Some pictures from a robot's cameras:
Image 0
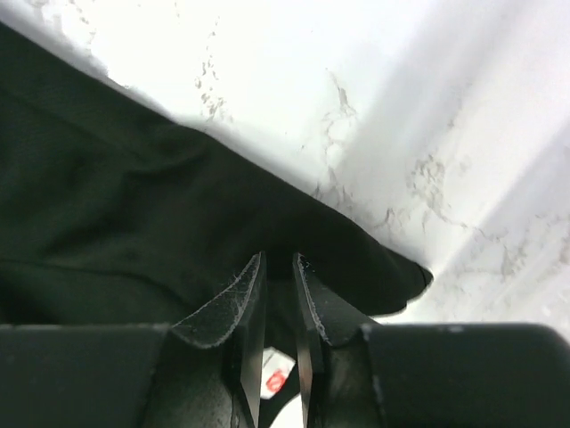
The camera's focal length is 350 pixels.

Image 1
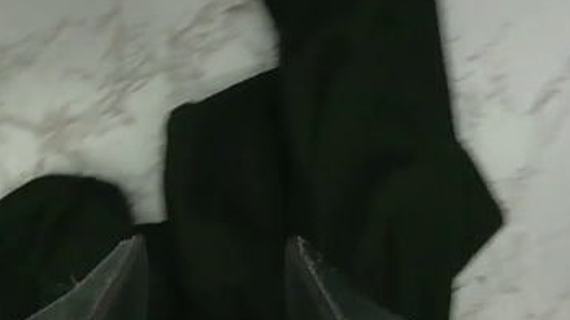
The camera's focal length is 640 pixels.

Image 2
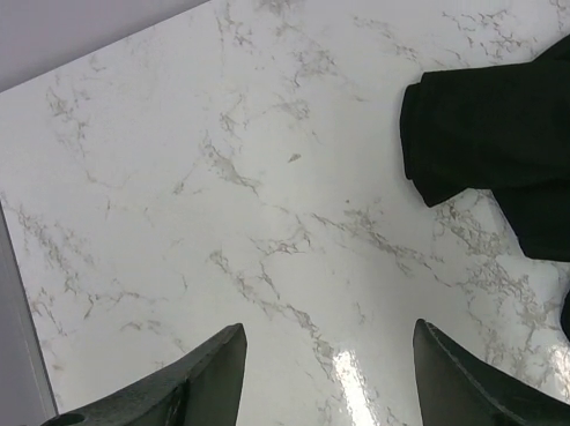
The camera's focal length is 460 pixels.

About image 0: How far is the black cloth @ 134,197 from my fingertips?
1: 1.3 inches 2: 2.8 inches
2
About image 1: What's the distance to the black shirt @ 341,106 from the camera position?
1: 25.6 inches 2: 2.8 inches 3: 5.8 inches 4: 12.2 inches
4
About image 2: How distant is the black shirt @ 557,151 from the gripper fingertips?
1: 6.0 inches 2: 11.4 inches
2
